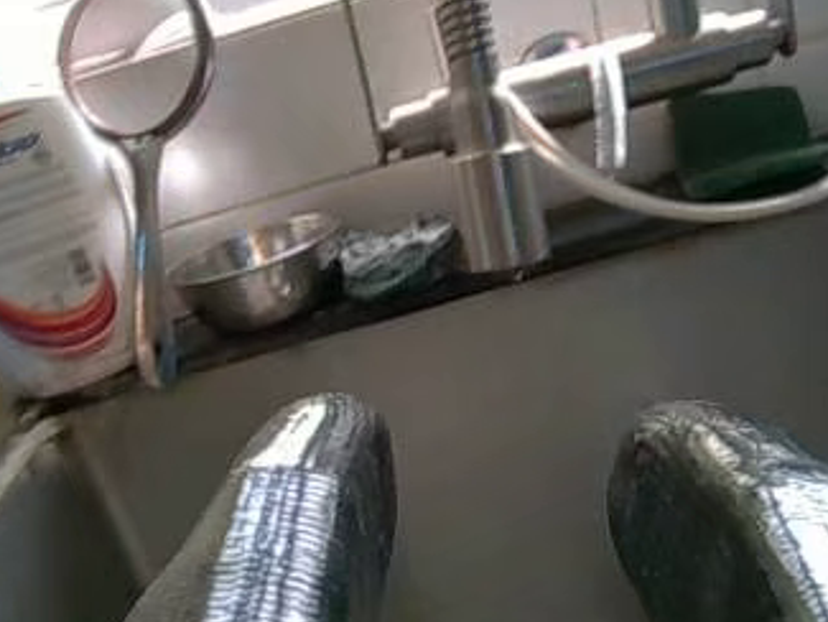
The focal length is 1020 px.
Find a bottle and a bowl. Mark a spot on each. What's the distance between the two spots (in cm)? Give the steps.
Bottle: at (8, 182), depth ≈ 44.9 cm
Bowl: at (263, 276), depth ≈ 47.1 cm
Gap in the image plane ≈ 11.7 cm
Depth gap = 47.1 - 44.9 = 2.2 cm
Total distance = √(gap in the image plane² + depth gap²) = √(11.7² + 2.2²) = 11.9 cm
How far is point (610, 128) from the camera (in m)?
0.42
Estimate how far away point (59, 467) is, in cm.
46.3
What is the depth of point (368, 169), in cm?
50.3
